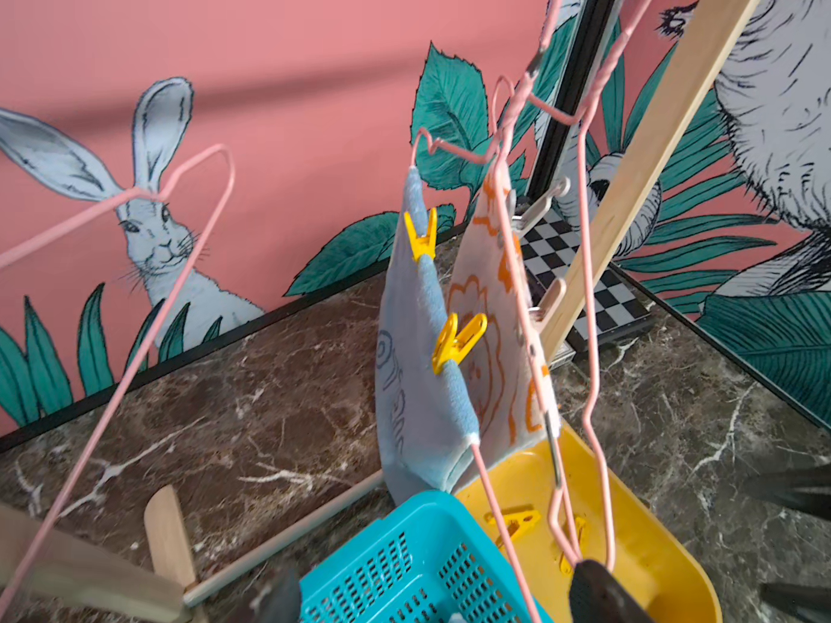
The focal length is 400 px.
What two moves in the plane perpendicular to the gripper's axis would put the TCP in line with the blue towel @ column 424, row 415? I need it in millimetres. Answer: Move 3 mm to the left and 91 mm down.
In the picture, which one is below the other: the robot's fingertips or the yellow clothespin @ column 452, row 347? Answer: In the picture, the robot's fingertips are below the yellow clothespin @ column 452, row 347.
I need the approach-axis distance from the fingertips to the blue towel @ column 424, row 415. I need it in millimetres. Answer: 190 mm along the approach axis.
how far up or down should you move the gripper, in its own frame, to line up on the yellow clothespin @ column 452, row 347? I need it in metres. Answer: Go 0.030 m down.
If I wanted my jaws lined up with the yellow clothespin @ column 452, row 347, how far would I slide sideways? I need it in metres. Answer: Around 0.016 m to the right.
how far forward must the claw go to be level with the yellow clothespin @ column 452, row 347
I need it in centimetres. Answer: About 17.4 cm, forward only.
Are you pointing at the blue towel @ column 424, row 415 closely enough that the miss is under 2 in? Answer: no
